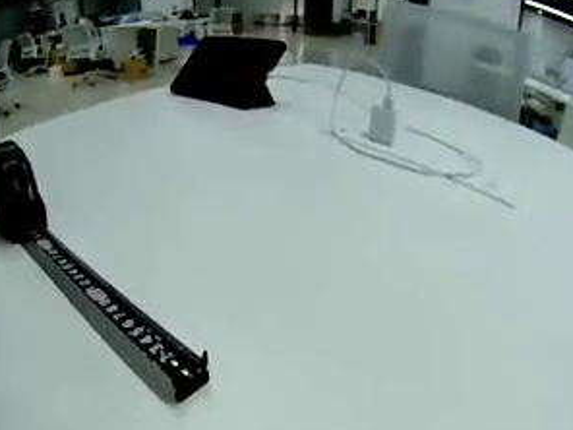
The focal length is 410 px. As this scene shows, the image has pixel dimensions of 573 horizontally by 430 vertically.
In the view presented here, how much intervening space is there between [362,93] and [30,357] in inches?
29.68

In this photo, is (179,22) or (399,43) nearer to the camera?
(399,43)

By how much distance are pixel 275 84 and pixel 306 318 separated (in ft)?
2.088

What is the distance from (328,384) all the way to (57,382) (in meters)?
0.158

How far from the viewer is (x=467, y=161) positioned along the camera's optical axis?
55.2 cm

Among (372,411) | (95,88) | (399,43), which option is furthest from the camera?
(95,88)

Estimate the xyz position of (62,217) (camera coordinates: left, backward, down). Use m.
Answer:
(0.205, -0.341, -0.004)

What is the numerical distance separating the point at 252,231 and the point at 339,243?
73 millimetres

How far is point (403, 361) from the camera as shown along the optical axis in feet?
0.778

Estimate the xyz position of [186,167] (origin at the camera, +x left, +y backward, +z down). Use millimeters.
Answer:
(108, -441, -54)

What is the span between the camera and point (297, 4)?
18.150ft

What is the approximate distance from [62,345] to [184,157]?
286mm

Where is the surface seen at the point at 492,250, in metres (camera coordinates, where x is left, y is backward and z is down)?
(-0.200, -0.361, 0.026)

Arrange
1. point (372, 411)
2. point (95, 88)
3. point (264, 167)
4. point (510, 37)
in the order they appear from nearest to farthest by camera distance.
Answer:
point (372, 411), point (264, 167), point (510, 37), point (95, 88)

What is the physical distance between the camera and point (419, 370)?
9.14 inches

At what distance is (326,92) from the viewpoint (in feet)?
2.577

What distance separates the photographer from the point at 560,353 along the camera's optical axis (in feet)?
0.836

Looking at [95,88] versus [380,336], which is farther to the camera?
[95,88]

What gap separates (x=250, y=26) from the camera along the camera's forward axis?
18.060 ft

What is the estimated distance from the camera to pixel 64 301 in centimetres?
25.2

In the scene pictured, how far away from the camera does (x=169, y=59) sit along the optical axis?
13.460ft

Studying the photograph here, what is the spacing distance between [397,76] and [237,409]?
3.937 feet

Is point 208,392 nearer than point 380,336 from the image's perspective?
Yes
